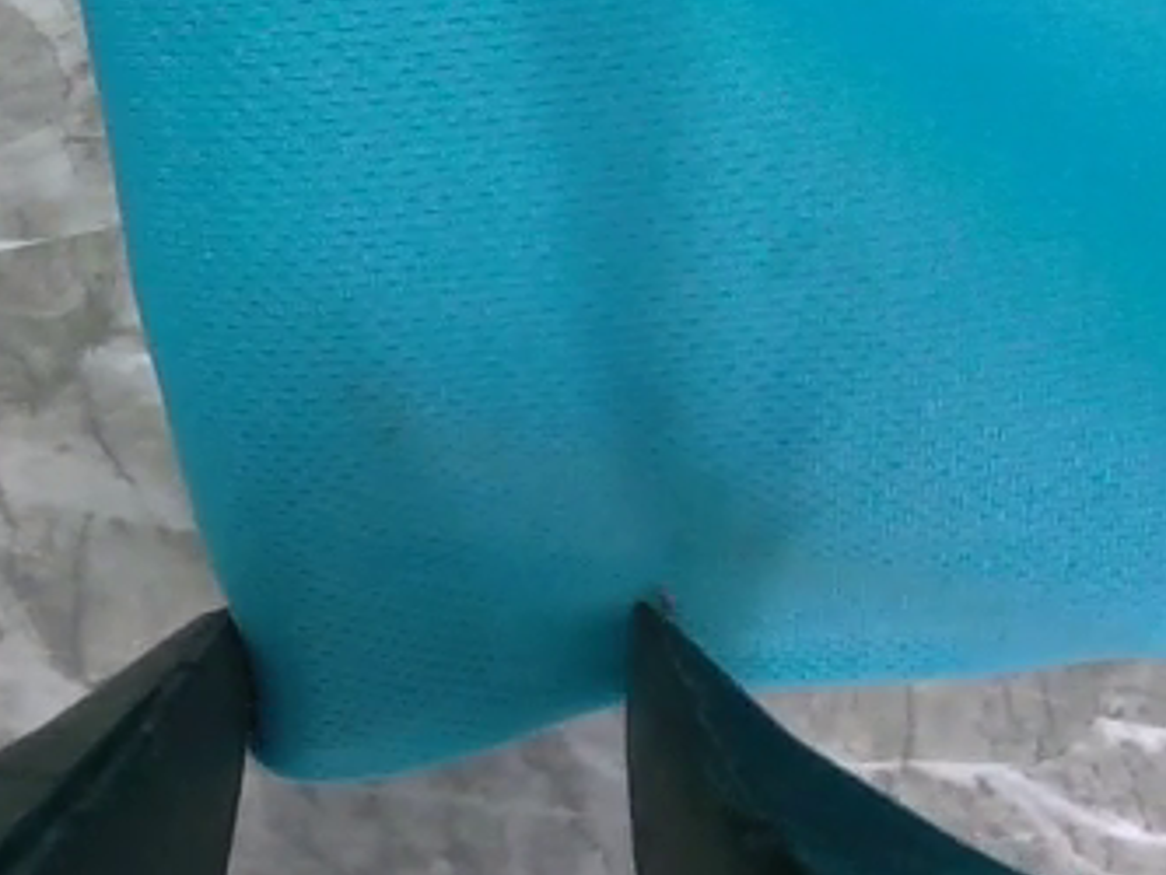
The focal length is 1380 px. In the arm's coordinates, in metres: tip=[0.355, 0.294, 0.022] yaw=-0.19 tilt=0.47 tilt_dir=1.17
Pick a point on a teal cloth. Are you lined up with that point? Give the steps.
Teal cloth: pixel (877, 152)
Spot straight below the gripper: (430, 646)
Offset right in the picture ~ 0.044 m
Offset up in the picture ~ 0.052 m
Picture right, in the arm's axes = (cos(yaw), sin(yaw)) = (cos(-0.19), sin(-0.19)) = (0.982, -0.189)
Picture up, in the arm's axes = (-sin(yaw), cos(yaw)) = (0.189, 0.982)
Move = offset right * picture right + offset up * picture up = 0.044 * (0.982, -0.189) + 0.052 * (0.189, 0.982) = (0.053, 0.043) m
Goal = tip + move = (0.355, 0.294) + (0.053, 0.043) = (0.408, 0.337) m
Distance to move = sqrt(0.053**2 + 0.043**2) = 0.068 m
Lined up (within 0.02 m)? 0.068 >= 0.02, so no
